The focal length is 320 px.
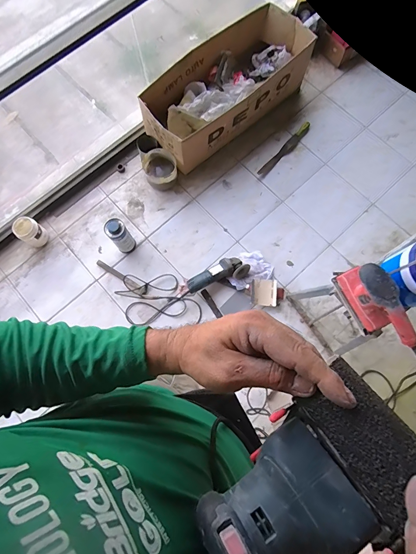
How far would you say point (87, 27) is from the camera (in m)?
1.08

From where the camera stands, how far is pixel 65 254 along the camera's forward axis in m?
1.60

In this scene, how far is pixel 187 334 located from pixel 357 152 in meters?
1.80

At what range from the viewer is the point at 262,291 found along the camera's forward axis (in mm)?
1457

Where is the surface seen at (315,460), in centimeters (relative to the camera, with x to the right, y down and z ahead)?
(8.0, 13.7, 23.8)

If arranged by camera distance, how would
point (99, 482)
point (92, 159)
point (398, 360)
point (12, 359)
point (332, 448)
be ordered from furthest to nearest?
1. point (92, 159)
2. point (398, 360)
3. point (12, 359)
4. point (332, 448)
5. point (99, 482)

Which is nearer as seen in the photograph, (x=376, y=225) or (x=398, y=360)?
(x=398, y=360)

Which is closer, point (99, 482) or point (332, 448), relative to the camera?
point (99, 482)

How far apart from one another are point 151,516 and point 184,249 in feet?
4.47

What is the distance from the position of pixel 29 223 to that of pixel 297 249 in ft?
4.31

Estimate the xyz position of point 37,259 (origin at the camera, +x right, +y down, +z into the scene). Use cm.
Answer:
(-87.2, -9.1, 160.3)

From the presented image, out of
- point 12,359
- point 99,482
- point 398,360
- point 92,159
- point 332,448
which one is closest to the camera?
point 99,482

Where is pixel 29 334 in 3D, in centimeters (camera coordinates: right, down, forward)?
(-18.1, 5.8, 31.8)

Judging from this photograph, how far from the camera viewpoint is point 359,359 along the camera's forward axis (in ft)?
4.48

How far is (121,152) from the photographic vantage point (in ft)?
5.46

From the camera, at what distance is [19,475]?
17.4 centimetres

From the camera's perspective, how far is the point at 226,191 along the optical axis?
1.64 m

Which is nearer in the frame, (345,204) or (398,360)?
(398,360)

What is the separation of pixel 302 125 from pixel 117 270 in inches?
49.24

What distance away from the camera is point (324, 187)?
1.68 meters

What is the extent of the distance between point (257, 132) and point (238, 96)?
206 mm

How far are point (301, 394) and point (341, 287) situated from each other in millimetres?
809

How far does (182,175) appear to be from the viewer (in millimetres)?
1631
